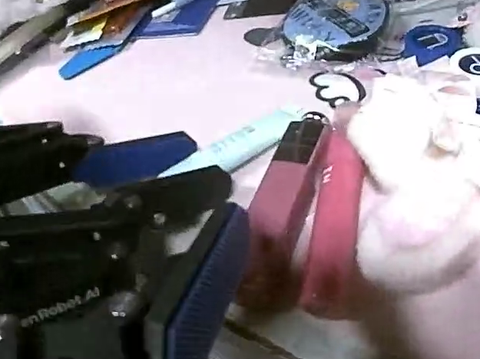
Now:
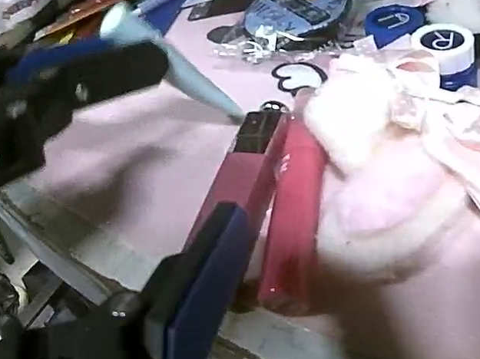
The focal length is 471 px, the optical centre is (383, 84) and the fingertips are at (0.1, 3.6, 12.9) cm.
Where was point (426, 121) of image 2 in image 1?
[463, 145]
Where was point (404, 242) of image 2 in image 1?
[436, 256]
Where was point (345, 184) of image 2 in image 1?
[384, 199]
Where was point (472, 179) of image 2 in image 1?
out of view
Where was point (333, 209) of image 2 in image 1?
[372, 222]
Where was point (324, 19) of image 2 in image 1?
[363, 32]
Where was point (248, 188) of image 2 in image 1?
[291, 196]
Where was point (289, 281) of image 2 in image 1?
[330, 287]
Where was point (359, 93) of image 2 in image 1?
[403, 115]
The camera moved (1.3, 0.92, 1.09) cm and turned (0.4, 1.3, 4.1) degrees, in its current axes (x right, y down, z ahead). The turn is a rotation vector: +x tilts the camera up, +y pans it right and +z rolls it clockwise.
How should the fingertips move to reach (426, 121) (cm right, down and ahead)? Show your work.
Match in image 1: (463, 145)
Lens distortion: small
Without the rotation = (463, 145) rotated by (-0.4, -1.3, -4.1) degrees = (456, 143)
Shift in x = 456 - 426 = 30 px
Pixels from centre = 456 - 383 = 73 px
Depth = (focal length · move right - pixels from centre · move ahead) / shift = (471 · 1.3 - 73 · 1.09) / 30 = (612.3 - 79.57) / 30 = 532.73 / 30 = 17.8 cm
Right of the camera = (x - centre x) · depth / focal length = (426 - 383) · 17.8 / 471 = 1.6 cm
Down from the camera = (y - centre y) · depth / focal length = (121 - 84) · 17.8 / 471 = 1.4 cm
Offset = (right, down, depth) - fingertips = (1.6, 1.4, 17.8) - (0.1, 3.6, 12.9) = (1.5, -2.2, 4.9) cm
Between the fingers? no
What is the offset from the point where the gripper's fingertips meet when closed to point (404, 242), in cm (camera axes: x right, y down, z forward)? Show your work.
Match in image 1: (436, 256)
Lens distortion: too large to triangulate
Depth by eye ≈ 14.4 cm
Right of the camera ≈ 0.7 cm
Down from the camera ≈ 5.0 cm
Offset = (right, down, depth) - fingertips = (0.7, 5.0, 14.4) - (0.1, 3.6, 12.9) = (0.6, 1.4, 1.5) cm
Between the fingers? maybe
